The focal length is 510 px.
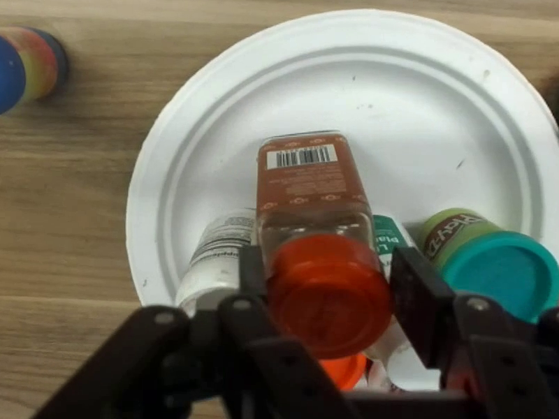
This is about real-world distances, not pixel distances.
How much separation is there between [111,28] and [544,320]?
21.1cm

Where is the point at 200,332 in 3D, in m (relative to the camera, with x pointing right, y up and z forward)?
(-0.019, -0.029, 0.121)

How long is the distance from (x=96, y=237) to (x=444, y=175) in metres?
0.186

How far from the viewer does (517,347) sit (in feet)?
0.345

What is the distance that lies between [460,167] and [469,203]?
21 mm

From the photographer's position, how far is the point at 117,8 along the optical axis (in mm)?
233

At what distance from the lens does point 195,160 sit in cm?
25.0

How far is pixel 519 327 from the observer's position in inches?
5.06

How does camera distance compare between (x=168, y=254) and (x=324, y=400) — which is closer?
(x=324, y=400)

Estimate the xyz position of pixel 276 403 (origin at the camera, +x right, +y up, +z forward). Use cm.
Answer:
(-0.1, -3.2, 8.6)

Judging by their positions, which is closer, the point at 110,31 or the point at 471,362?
the point at 471,362

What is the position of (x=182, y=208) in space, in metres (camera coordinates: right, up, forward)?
(-0.050, 0.001, 0.260)

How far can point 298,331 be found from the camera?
6.49 inches

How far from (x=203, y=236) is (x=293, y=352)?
0.500ft

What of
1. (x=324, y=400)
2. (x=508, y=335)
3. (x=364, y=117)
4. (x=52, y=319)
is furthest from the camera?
(x=52, y=319)

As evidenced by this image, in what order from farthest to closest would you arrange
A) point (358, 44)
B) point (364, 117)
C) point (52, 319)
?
point (52, 319) > point (364, 117) > point (358, 44)

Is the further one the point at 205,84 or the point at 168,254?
the point at 168,254

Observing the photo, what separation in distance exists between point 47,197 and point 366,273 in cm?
18.4

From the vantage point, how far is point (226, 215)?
25.9 centimetres

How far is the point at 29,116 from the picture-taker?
0.815ft

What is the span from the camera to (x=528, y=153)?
0.249m

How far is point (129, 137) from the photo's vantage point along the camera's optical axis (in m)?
0.255

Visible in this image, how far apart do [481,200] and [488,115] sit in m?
0.048
